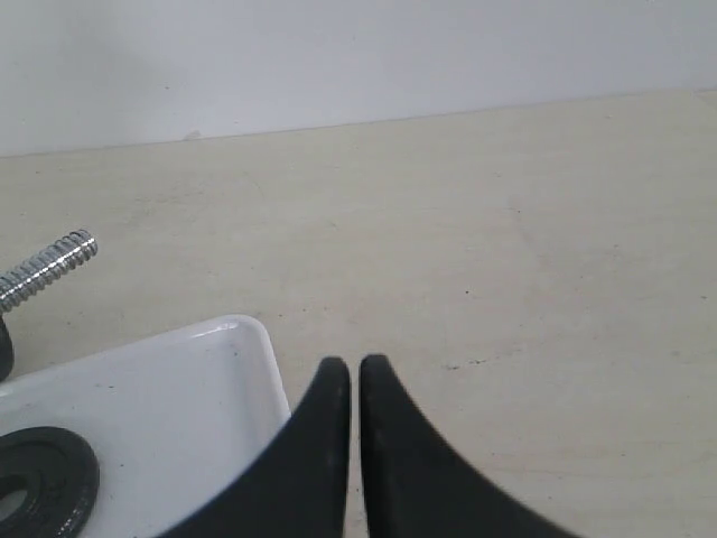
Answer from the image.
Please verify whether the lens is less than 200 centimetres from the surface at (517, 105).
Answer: Yep
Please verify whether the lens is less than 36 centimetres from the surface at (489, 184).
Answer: Nope
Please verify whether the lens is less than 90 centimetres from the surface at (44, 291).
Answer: Yep
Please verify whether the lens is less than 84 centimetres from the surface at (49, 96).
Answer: Yep
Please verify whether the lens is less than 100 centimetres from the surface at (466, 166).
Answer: Yep
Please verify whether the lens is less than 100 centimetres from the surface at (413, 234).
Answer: Yep
